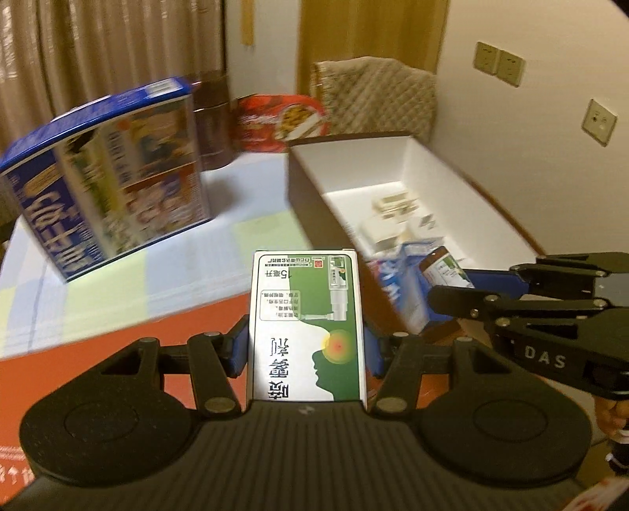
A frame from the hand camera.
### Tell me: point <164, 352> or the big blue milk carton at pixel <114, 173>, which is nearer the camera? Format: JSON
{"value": "point <164, 352>"}

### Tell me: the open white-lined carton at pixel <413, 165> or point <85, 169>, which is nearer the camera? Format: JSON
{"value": "point <85, 169>"}

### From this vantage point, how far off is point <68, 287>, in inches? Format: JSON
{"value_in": 13.6}

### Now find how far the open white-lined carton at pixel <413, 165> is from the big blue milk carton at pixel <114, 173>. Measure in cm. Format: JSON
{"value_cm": 49.4}

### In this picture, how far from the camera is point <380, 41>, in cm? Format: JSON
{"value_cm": 63.2}

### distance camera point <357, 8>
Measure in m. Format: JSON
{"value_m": 0.541}

